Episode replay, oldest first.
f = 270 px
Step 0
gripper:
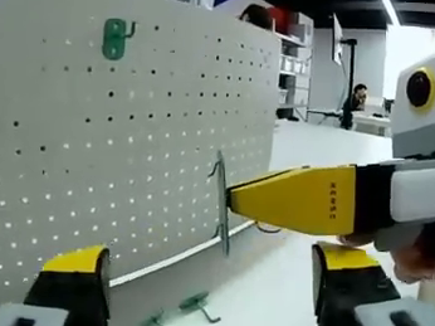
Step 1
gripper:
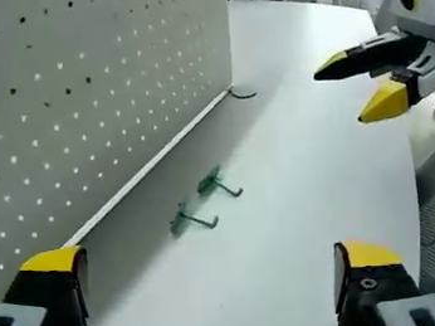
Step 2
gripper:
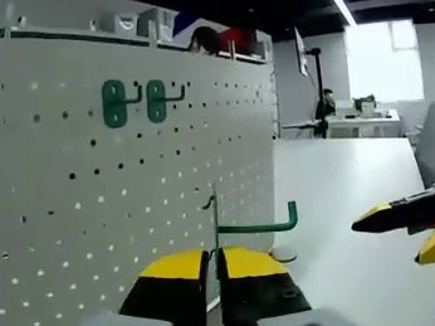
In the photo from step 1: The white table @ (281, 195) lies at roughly 30.8 cm from the camera.
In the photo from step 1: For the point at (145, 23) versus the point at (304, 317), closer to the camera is the point at (304, 317).
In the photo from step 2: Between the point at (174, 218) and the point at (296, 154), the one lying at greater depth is the point at (296, 154).
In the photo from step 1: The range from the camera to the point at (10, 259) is 18.8 cm.
